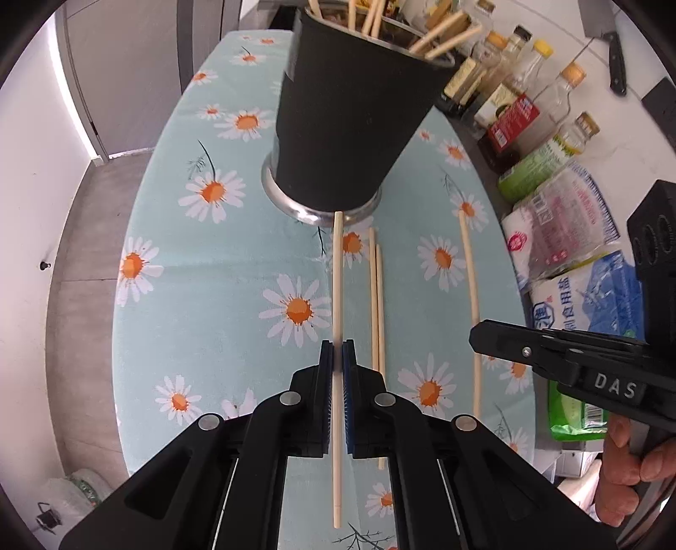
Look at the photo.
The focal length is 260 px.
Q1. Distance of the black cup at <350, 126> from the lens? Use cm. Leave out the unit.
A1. 13.5

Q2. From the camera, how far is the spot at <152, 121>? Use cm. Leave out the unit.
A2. 91.5

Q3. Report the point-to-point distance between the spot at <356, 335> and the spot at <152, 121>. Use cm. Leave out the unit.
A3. 152.7

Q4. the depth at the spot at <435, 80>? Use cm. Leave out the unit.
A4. 10.4

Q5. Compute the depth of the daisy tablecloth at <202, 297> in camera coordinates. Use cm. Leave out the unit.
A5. 18.0

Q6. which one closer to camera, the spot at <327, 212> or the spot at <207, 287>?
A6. spot at <207, 287>

